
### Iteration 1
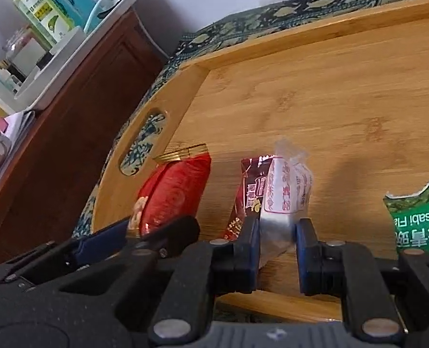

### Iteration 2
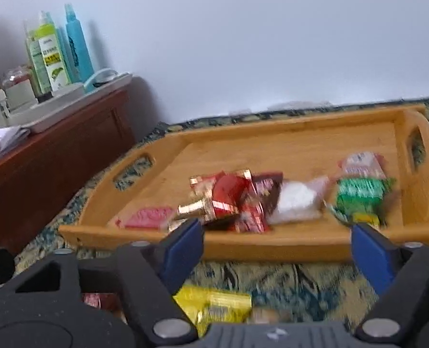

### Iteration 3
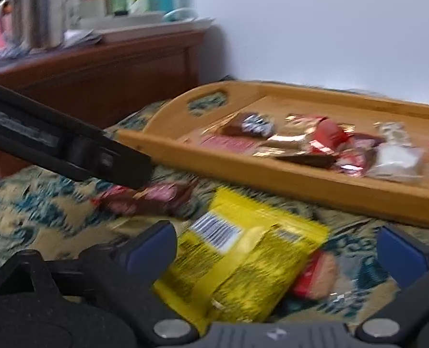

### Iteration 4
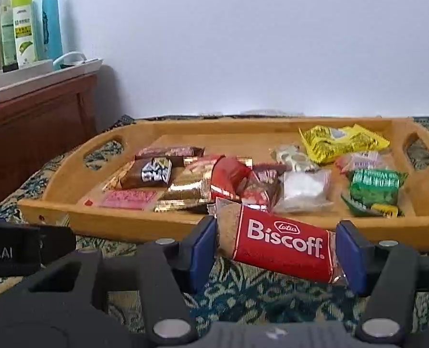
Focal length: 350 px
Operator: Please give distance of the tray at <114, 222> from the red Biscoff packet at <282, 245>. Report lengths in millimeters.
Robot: The distance is about 166 millimetres.
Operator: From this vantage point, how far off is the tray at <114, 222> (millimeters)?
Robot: That's 264 millimetres.
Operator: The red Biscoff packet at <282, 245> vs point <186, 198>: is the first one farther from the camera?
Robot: Nope
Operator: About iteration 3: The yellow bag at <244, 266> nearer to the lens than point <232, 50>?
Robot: Yep
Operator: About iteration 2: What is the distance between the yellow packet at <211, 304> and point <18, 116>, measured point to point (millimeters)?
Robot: They're about 521 millimetres apart.
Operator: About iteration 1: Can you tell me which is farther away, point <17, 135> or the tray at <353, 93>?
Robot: Point <17, 135>.
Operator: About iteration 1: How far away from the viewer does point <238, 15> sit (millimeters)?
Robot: Looks like 518 millimetres.
